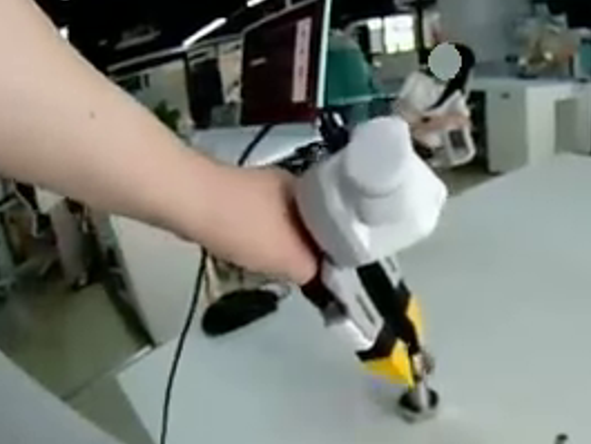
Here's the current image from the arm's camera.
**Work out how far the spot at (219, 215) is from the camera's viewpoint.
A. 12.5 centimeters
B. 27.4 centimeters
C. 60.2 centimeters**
B.

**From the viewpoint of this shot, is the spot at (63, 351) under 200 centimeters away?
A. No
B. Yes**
A.

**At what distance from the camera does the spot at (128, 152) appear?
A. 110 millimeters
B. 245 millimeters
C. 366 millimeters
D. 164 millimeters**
B.

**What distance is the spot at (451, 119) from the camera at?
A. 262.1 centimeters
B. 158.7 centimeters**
A.

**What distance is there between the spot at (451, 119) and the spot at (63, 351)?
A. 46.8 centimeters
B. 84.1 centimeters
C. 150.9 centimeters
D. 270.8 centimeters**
D.

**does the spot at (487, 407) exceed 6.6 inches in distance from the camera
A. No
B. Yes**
B.

